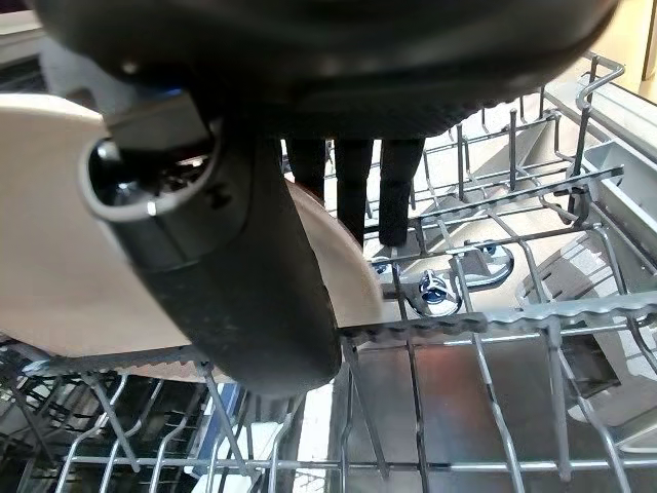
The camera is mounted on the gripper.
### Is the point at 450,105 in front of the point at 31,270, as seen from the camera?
yes

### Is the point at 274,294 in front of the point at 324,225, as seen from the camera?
yes

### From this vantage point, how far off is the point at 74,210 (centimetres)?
11.7

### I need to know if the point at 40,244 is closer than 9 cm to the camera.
no

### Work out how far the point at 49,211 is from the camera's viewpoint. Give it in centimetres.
11.6

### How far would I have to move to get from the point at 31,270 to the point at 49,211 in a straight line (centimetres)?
4.4

